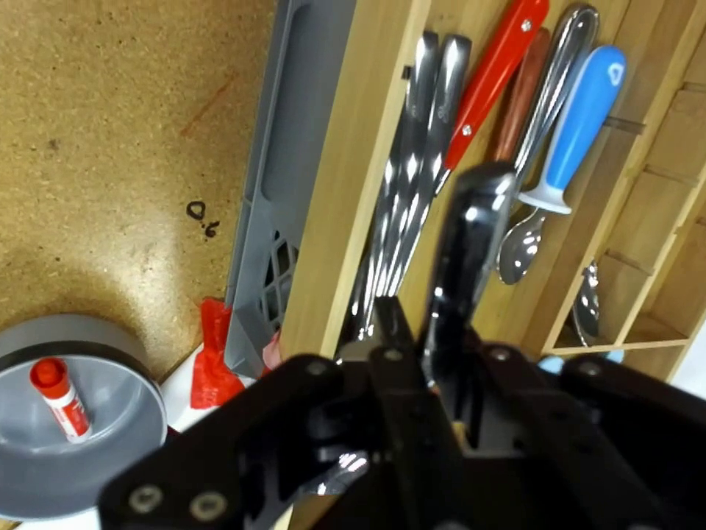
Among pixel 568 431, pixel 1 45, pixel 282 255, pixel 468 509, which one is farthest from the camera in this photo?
pixel 282 255

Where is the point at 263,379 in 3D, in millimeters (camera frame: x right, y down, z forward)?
(-19, 25, 115)

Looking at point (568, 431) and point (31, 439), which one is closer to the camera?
point (568, 431)

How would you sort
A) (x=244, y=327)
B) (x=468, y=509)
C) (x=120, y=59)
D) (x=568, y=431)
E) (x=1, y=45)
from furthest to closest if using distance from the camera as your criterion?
(x=244, y=327)
(x=120, y=59)
(x=1, y=45)
(x=568, y=431)
(x=468, y=509)

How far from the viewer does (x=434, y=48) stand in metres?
0.217

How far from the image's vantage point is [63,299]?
0.333m

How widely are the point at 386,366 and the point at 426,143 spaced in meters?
0.132

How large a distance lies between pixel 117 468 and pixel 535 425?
34.9 centimetres

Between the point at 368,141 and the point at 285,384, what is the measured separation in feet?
0.394

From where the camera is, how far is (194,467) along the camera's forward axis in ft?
0.289

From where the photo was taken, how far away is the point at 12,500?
32.4cm

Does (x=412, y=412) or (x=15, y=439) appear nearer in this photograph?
(x=412, y=412)

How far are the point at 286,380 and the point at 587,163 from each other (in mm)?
235

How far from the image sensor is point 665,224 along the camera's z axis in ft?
1.019

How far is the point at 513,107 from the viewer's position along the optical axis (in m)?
0.251

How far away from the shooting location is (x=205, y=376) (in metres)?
0.393

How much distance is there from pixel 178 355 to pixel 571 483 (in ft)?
1.144

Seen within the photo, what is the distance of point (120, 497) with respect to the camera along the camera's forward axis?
0.080 metres

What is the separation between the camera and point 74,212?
1.031 ft

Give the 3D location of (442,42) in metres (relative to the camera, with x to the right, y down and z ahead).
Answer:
(0.036, -0.091, 0.224)

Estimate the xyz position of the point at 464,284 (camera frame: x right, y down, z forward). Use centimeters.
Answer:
(2.4, 0.4, 11.9)

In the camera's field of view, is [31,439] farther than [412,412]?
Yes

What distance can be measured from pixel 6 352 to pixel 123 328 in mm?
77
